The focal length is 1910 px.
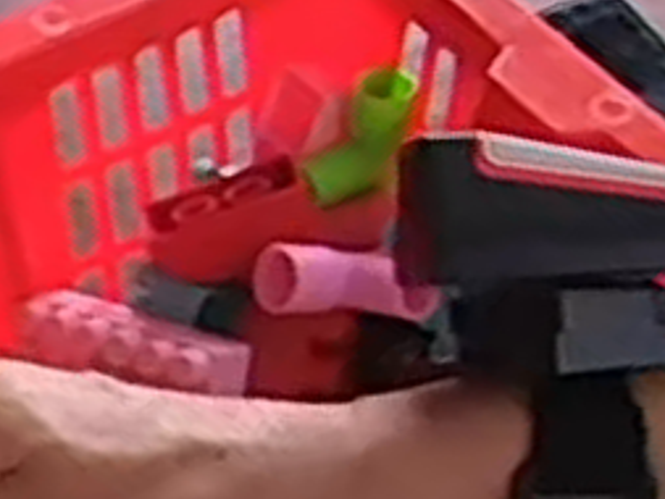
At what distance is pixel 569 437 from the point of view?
36.0 centimetres

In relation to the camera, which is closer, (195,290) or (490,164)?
(490,164)

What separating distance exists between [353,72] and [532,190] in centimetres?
21.0

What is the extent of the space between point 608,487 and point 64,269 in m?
0.242

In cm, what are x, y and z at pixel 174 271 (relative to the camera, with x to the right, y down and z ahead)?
(-4.4, 0.6, 53.6)

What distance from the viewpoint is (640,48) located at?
0.741 metres

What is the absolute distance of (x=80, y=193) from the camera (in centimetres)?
56.2

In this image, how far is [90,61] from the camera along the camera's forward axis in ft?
1.751

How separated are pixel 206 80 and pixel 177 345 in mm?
89

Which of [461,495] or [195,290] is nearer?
[461,495]

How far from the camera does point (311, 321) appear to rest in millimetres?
529

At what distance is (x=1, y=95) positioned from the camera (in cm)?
50.8

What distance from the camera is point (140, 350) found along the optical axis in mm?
518

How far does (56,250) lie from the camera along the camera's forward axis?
0.559 metres

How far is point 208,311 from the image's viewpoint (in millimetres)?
536

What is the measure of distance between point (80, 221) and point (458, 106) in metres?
0.121

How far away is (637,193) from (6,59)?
0.207 m

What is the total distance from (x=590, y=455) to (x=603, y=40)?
40.7 cm

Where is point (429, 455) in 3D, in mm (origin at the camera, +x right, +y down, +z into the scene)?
(18, 39, 357)

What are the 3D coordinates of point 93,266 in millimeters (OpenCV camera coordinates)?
(-70, 5, 566)

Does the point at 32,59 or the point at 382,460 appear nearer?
the point at 382,460
